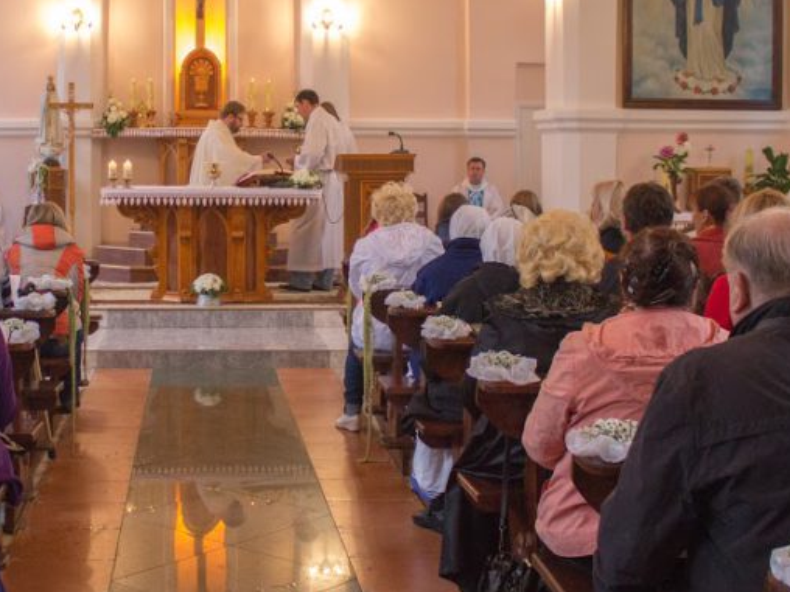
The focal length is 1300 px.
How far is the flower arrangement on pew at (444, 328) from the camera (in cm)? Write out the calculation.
Endpoints: (421, 328), (473, 328)
True size: about 20.9 cm
Size in the image = 473 - 421 = 52 px
Depth = focal length * true size / size in the image = 1300 * 20.9 / 52 = 522.5 cm
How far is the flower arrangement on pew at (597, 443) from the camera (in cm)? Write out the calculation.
Endpoints: (566, 436), (632, 441)
True size: about 16.4 cm
Size in the image = sqrt((632 - 566)^2 + (441 - 436)^2) = 66 px
Depth = focal length * true size / size in the image = 1300 * 16.4 / 66 = 323.0 cm
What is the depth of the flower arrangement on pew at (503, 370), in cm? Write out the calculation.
Endpoints: (466, 370), (540, 377)
True size: about 23.5 cm
Size in the image = sqrt((540 - 466)^2 + (377 - 370)^2) = 74 px
Depth = focal length * true size / size in the image = 1300 * 23.5 / 74 = 412.8 cm
